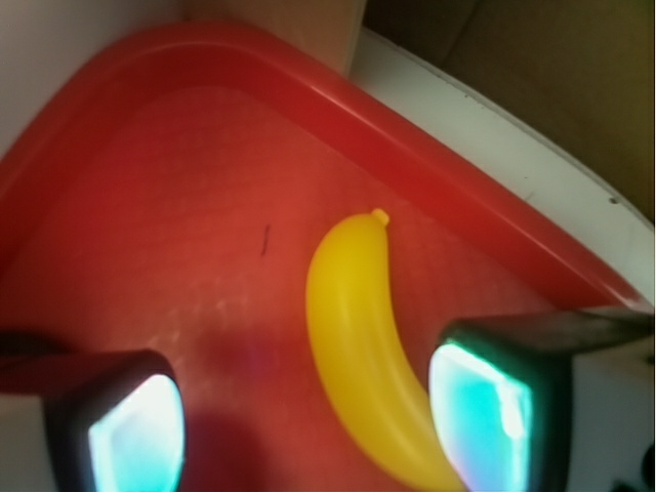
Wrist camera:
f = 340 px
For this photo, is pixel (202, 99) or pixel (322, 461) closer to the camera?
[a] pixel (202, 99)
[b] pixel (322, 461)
b
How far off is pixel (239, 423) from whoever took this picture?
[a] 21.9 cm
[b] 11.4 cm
b
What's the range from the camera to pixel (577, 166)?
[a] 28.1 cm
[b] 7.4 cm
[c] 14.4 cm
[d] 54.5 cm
c
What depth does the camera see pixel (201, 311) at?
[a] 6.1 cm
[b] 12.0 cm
b
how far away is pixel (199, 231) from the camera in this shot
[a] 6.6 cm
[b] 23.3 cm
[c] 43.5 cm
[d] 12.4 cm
d
